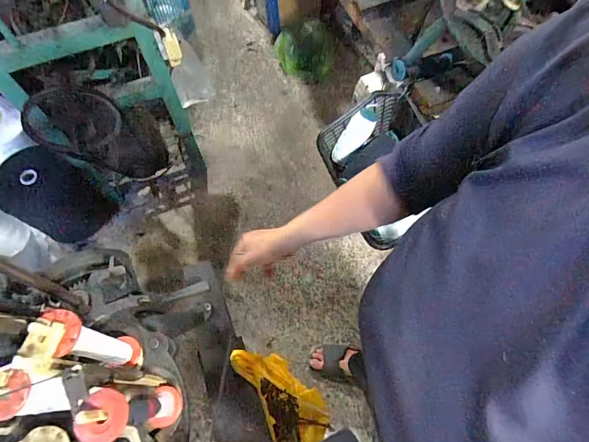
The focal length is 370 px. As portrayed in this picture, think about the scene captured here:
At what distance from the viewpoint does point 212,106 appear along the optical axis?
1.58m

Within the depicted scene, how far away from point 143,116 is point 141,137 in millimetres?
86

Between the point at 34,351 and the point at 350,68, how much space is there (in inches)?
65.53

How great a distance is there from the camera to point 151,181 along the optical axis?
4.836 ft

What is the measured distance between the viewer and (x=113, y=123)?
1.17 m

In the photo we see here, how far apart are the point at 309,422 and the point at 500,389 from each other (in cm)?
61.9

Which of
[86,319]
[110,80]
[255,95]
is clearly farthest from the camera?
[255,95]

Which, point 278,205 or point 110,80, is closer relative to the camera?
point 110,80

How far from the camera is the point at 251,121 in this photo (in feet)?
5.42

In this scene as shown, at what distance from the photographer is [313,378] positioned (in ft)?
4.14

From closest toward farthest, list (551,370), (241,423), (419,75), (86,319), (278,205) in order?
(551,370)
(86,319)
(241,423)
(419,75)
(278,205)

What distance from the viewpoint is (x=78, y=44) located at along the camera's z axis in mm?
928

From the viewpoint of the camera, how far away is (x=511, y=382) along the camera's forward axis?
0.20 metres

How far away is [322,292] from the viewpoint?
54.36 inches

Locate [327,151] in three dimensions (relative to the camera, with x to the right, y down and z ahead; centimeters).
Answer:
(8.3, -17.6, 94.4)

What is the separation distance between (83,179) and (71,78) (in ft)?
1.50

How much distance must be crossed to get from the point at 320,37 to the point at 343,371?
1311 millimetres

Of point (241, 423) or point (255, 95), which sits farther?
point (255, 95)

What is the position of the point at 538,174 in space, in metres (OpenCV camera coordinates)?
(0.136, -0.026, 0.207)

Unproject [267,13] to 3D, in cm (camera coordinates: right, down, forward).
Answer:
(-12.4, -95.6, 172.6)

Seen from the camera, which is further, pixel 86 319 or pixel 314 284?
pixel 314 284

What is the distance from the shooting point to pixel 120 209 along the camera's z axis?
1.46m

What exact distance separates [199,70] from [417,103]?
0.69 m
